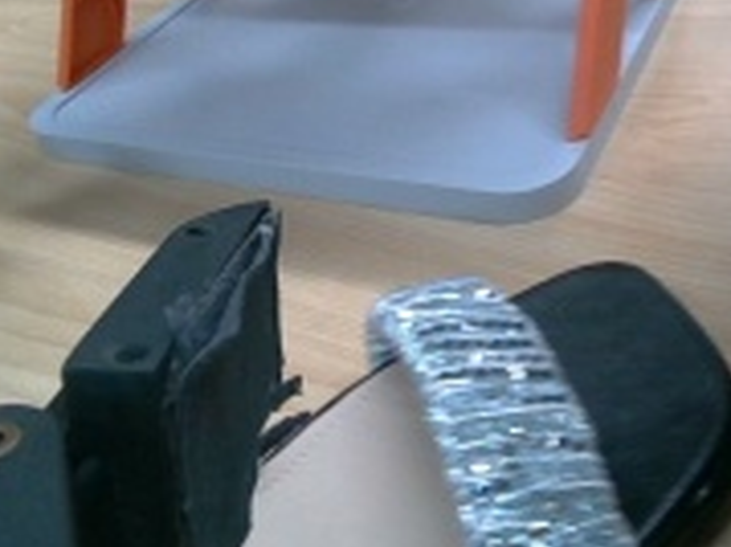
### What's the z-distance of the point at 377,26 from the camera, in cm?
38.2

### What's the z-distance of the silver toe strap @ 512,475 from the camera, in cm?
15.4

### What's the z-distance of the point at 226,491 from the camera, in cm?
8.2

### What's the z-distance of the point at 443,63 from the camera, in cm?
34.5

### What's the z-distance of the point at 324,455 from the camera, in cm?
20.7

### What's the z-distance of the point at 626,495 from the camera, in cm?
17.9

